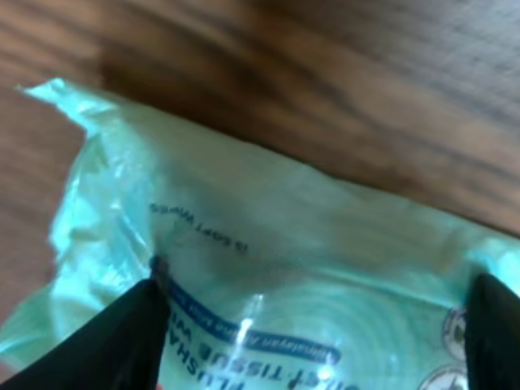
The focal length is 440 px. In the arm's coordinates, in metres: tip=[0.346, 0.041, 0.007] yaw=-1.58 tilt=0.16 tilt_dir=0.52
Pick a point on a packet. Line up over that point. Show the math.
Packet: at (324, 269)
Going straight down, the gripper lands at: (299, 303)
Gap right in the image ≈ 0.005 m
Gap up in the image ≈ 0.008 m
Image right, in the arm's axes = (cos(yaw), sin(yaw)) = (cos(-1.58), sin(-1.58)) = (-0.009, -1.000)
Image up, in the arm's axes = (-sin(yaw), cos(yaw)) = (1.000, -0.009)
Move = gap right × image right + gap up × image up = 0.005 × (-0.009, -1.000) + 0.008 × (1.000, -0.009) = (0.008, -0.005) m
New position = tip + move = (0.346, 0.041) + (0.008, -0.005) = (0.354, 0.036) m
Length of the move = √(0.008² + (-0.005)²) = 0.009 m
Already lined up (within 0.02 m)? 0.009 < 0.02, so yes
